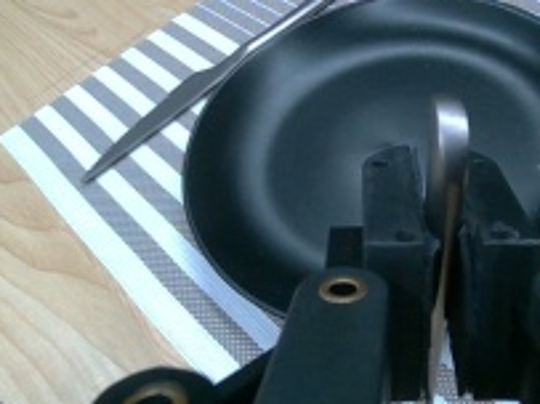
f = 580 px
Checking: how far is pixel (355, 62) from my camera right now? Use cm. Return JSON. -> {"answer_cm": 32.8}
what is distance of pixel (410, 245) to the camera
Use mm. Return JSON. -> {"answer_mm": 74}
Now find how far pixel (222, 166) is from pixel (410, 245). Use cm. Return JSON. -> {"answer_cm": 23.3}
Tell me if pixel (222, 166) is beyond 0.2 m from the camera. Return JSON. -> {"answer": true}
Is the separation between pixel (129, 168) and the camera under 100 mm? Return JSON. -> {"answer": false}
